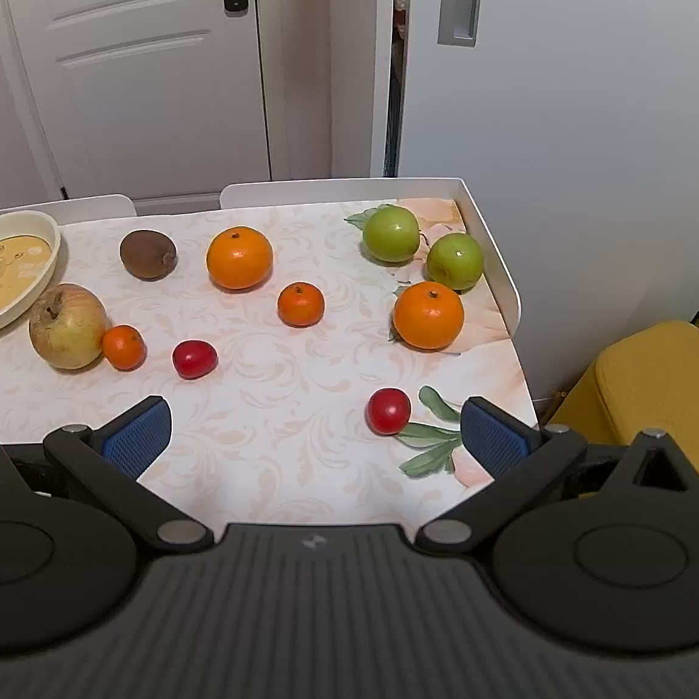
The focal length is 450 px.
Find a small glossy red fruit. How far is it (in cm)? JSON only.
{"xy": [389, 406], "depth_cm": 30.0}
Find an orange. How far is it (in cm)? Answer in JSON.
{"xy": [429, 313], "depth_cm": 34.3}
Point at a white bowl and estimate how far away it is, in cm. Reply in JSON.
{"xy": [18, 222], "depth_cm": 47.9}
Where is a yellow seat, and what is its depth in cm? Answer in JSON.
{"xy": [665, 376], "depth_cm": 69.0}
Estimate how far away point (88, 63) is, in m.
1.11
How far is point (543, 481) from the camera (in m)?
0.07
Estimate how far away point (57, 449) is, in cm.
7.4
